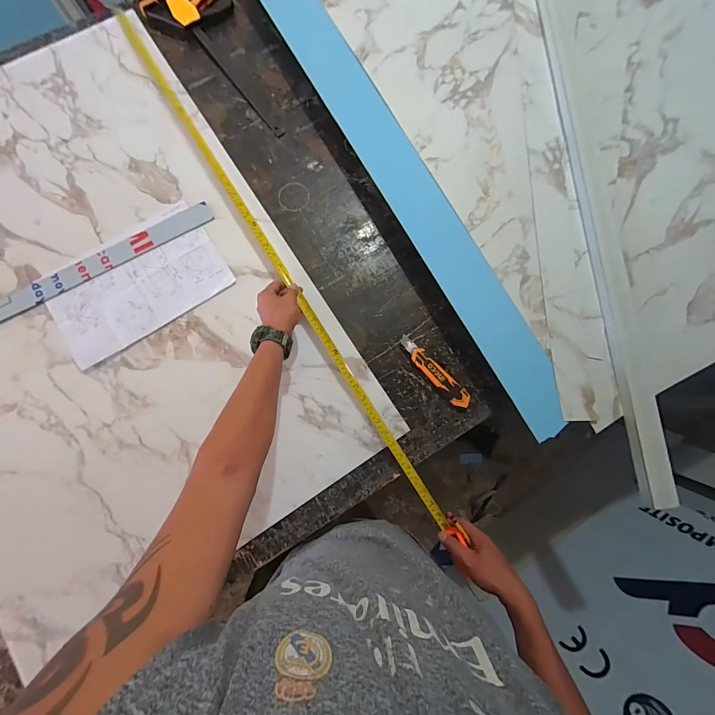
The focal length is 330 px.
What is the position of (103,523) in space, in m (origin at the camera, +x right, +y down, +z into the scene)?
(-0.453, 0.297, 0.582)

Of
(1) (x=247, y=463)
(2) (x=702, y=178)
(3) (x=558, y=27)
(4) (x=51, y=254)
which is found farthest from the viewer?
(3) (x=558, y=27)

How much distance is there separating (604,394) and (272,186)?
2.632 feet

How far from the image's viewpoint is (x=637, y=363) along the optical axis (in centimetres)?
63.2

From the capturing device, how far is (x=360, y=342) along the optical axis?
2.151 feet

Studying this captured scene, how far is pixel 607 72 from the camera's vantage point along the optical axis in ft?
2.56

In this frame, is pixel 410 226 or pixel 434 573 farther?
pixel 410 226

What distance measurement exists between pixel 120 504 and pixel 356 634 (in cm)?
54.0

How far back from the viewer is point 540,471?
1.35 metres

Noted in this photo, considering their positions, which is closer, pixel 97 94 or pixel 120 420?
pixel 120 420

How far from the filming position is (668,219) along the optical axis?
2.350ft

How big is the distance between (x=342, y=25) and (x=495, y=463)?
1.53m

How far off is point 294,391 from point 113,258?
0.45m

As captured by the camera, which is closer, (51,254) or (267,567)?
(267,567)

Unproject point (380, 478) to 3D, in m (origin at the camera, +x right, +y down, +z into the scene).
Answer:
(0.044, 0.228, 0.617)

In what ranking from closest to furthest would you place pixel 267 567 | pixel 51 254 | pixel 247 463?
1. pixel 247 463
2. pixel 267 567
3. pixel 51 254

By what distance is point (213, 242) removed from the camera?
0.67 meters

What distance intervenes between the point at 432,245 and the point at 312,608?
2.124 ft

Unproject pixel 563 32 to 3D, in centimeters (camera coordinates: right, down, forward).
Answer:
(50.5, -79.4, 79.9)

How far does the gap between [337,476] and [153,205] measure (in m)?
0.66

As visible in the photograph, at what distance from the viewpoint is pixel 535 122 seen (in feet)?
2.50

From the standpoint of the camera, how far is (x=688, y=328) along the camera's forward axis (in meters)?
0.68

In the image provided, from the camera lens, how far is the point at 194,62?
735mm
